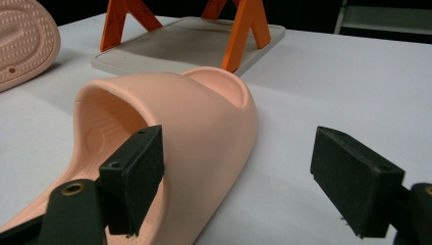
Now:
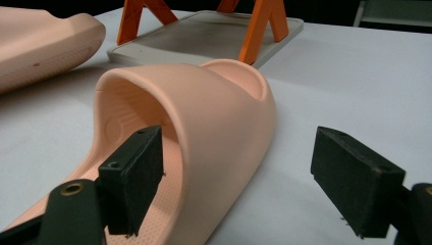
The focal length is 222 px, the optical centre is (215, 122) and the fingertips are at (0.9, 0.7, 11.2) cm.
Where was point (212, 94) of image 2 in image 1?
[193, 103]
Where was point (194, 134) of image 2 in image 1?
[175, 143]
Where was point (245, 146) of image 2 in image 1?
[227, 152]
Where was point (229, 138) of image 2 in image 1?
[211, 145]
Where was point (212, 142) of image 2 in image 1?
[194, 149]
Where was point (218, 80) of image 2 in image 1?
[199, 88]
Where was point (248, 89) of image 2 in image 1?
[229, 97]
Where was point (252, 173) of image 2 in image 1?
[236, 176]
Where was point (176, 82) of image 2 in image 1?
[157, 92]
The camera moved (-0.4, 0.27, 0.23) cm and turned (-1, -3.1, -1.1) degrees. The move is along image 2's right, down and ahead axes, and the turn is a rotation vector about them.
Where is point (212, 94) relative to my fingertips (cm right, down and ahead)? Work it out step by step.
In image 1: (193, 103)
Lens distortion: small
Without the rotation = (193, 103) rotated by (1, 3.1, 1.1) degrees = (205, 99)
Shift in x = 205 − 212 = -7 px, too small to triangulate
Depth by eye ≈ 13.1 cm
Right of the camera = (x − centre x) × depth / focal length = (212 − 215) × 13.1 / 222 = -0.2 cm
Down from the camera = (y − centre y) × depth / focal length = (94 − 122) × 13.1 / 222 = -1.7 cm
From the fingertips = (right, down, depth) − fingertips = (-0.2, -1.7, 13.1) − (0.9, 0.7, 11.2) = (-1.1, -2.4, 1.9) cm
Between the fingers? no
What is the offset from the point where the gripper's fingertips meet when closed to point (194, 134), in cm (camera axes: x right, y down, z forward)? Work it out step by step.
In image 1: (175, 143)
Lens distortion: small
Without the rotation = (175, 143) rotated by (1, 3.1, 1.1) degrees = (187, 138)
Shift in x = 187 − 194 = -7 px, too small to triangulate
Depth by eye ≈ 10.7 cm
Right of the camera = (x − centre x) × depth / focal length = (194 − 215) × 10.7 / 222 = -1.0 cm
Down from the camera = (y − centre y) × depth / focal length = (134 − 122) × 10.7 / 222 = 0.6 cm
From the fingertips = (right, down, depth) − fingertips = (-1.0, 0.6, 10.7) − (0.9, 0.7, 11.2) = (-1.9, -0.1, -0.5) cm
Between the fingers? yes
